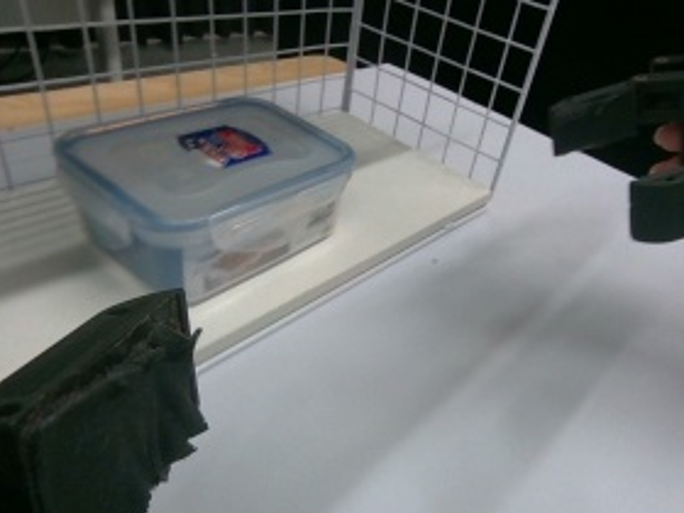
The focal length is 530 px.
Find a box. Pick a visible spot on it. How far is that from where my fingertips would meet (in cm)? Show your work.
Where the fingertips would meet: pixel (450, 328), depth ≈ 11.4 cm
Box: pixel (206, 186), depth ≈ 23.1 cm
Forward = object depth - fingertip depth = 23.1 - 11.4 = 11.7 cm
Right of the fingertips ≈ -9.7 cm
Down from the fingertips ≈ -5.4 cm
Distance = √(forward² + right² + down²) = √(11.7² + (-9.7)² + (-5.4)²) = 16.1 cm
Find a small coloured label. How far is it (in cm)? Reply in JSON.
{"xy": [228, 145], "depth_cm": 26.2}
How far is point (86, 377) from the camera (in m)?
0.062
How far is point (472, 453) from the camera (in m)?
0.234
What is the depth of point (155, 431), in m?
0.074
